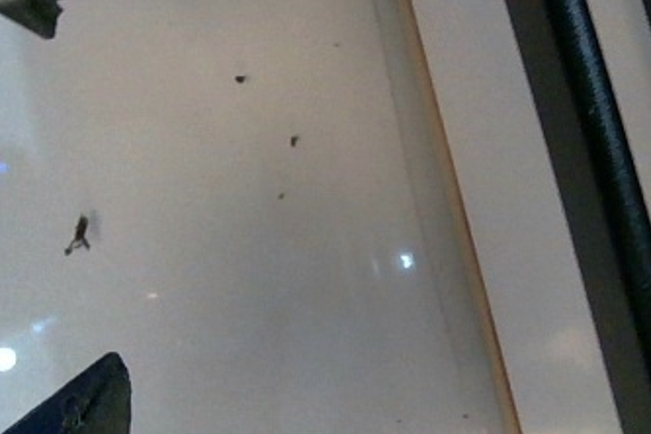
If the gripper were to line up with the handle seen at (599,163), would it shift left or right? right
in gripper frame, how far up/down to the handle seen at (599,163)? 2.3 centimetres up
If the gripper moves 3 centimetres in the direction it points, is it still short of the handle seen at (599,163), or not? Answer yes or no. no
